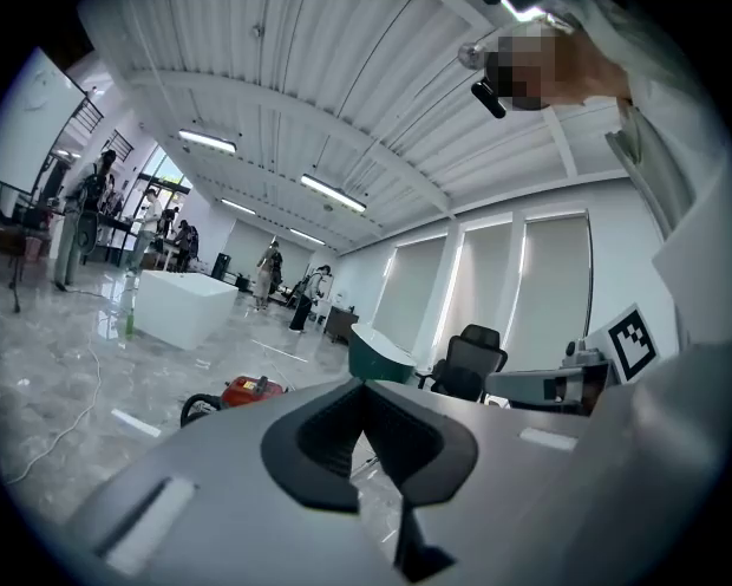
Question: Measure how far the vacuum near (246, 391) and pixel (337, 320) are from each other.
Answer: The distance of the vacuum near (246, 391) from pixel (337, 320) is about 355 centimetres.

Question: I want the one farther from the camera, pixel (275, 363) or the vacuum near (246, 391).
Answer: Between pixel (275, 363) and the vacuum near (246, 391), the object deeper in the scene is pixel (275, 363).

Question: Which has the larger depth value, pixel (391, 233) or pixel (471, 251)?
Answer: Comparing pixel (391, 233) with pixel (471, 251), the object at greater depth is pixel (391, 233).

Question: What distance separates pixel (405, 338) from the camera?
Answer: The camera depth at pixel (405, 338) is 292 centimetres.

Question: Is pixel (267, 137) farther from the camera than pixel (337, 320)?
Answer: No

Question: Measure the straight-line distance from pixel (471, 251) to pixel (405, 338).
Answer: The direct distance between pixel (471, 251) and pixel (405, 338) works out to 172 centimetres.

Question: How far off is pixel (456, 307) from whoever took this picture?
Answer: Measured from the camera, pixel (456, 307) is 227 centimetres away.

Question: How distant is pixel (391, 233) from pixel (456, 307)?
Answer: The direct distance between pixel (456, 307) and pixel (391, 233) works out to 231 centimetres.

